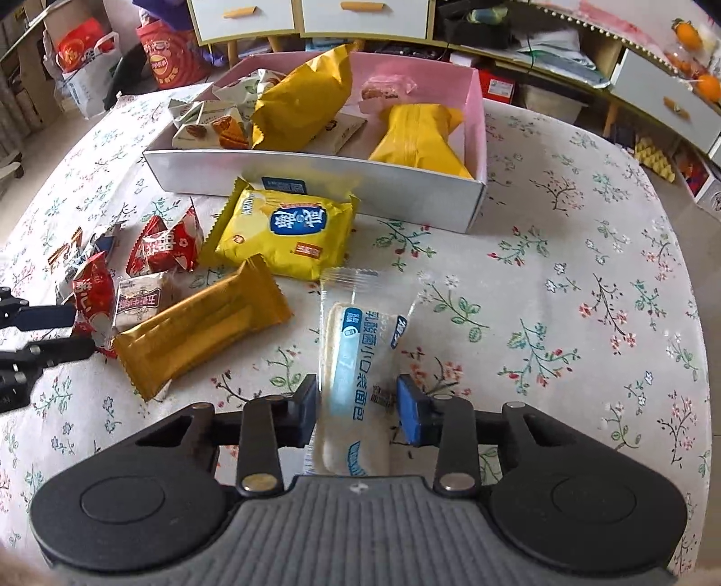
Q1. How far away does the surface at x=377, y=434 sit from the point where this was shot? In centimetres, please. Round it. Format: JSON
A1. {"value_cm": 12}

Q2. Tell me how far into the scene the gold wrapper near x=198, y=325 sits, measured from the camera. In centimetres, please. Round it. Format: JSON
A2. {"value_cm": 16}

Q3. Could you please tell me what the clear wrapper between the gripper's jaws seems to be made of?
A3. Clear plastic film

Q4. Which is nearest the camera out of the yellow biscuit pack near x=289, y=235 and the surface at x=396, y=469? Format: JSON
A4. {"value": "surface at x=396, y=469"}

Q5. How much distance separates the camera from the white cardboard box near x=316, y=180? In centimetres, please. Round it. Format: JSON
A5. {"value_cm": 20}

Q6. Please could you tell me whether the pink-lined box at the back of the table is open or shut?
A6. Open

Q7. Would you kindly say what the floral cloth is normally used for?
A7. Covering a table

